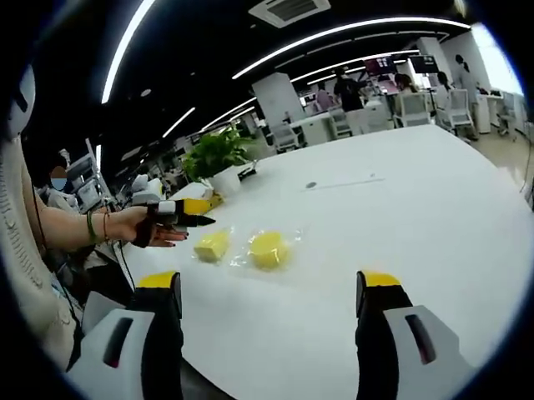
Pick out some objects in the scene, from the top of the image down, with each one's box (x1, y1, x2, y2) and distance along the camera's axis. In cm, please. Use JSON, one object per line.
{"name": "white office chair", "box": [330, 108, 352, 139], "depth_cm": 265.9}
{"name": "white office chair", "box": [271, 123, 300, 152], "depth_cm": 342.5}
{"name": "green potted plant", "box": [183, 127, 250, 196], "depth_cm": 75.5}
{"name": "yellow sponge block", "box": [194, 230, 229, 262], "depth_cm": 41.8}
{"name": "yellow sponge block", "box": [249, 231, 289, 270], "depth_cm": 33.0}

